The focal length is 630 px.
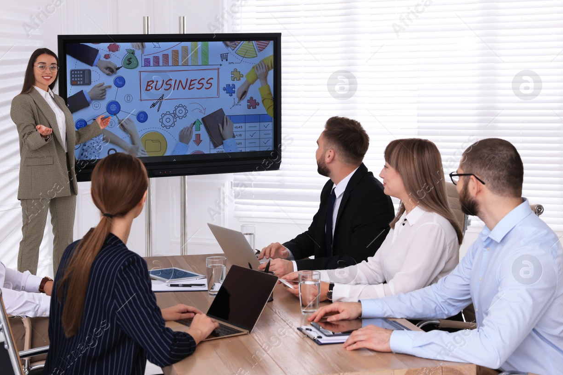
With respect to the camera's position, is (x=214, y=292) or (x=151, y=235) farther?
(x=151, y=235)

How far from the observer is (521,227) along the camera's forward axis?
6.19 feet

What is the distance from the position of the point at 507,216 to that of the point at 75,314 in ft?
4.21

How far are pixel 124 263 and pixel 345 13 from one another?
4.23 meters

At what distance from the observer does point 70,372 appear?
1.70 meters

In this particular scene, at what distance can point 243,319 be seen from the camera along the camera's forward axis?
74.1 inches

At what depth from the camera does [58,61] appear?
4.19 metres

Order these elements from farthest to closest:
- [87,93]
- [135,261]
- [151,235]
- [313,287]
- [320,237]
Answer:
[151,235], [87,93], [320,237], [313,287], [135,261]

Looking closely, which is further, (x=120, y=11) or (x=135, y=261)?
(x=120, y=11)

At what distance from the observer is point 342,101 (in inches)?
214

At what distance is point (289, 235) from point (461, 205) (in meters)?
3.62

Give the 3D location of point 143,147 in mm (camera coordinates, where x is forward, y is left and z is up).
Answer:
(4483, 1000, 287)

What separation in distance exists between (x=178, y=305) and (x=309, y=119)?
145 inches

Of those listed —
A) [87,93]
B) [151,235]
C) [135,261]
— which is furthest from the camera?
[151,235]

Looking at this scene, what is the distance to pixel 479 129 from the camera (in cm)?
521

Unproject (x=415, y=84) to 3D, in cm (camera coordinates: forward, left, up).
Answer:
(528, -112, 87)

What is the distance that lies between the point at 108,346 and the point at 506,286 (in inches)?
43.2

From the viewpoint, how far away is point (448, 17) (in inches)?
204

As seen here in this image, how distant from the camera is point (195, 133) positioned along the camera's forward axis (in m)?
4.62

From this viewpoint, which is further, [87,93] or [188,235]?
[188,235]

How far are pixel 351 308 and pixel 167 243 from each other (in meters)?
4.03

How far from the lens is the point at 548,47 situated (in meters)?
5.02

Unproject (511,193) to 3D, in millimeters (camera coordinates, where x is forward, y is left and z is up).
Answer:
(1941, -697, -17)
